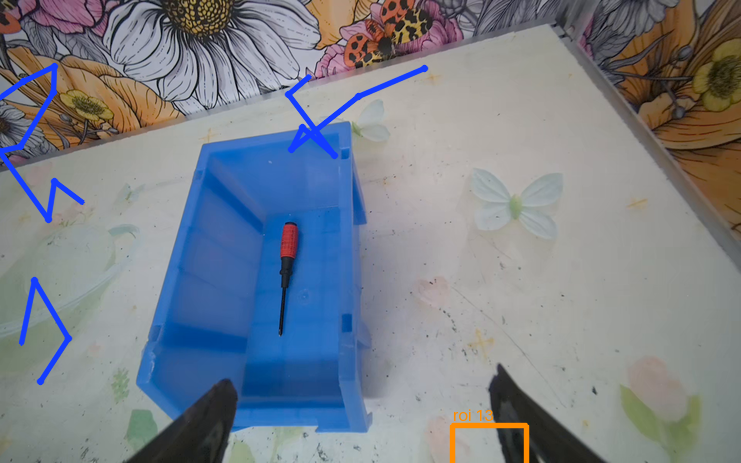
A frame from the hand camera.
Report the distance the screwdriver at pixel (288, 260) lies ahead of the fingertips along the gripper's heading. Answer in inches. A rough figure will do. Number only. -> 8
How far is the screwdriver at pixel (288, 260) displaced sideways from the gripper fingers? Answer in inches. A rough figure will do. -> 3 left
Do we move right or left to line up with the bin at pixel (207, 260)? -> left
